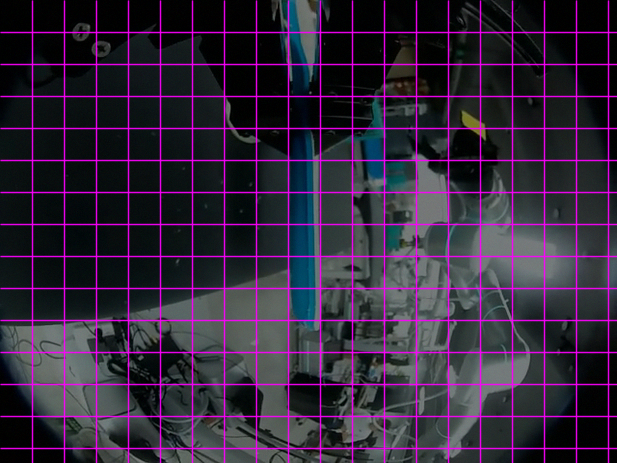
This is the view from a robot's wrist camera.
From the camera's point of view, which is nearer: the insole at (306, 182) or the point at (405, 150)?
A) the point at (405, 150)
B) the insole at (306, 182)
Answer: B)
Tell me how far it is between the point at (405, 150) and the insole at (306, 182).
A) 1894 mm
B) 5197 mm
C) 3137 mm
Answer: A)
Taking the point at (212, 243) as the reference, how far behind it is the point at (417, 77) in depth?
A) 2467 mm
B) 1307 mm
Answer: A)
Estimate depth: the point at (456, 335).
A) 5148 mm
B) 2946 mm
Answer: B)
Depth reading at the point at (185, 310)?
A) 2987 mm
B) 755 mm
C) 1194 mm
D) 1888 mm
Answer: B)
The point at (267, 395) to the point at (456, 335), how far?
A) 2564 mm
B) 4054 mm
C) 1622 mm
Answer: B)
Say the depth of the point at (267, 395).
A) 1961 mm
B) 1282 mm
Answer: B)
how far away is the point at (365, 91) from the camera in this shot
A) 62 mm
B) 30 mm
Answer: A)
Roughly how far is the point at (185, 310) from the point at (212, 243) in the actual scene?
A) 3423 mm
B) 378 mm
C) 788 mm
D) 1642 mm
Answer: C)
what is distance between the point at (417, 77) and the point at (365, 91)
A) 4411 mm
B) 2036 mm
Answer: A)
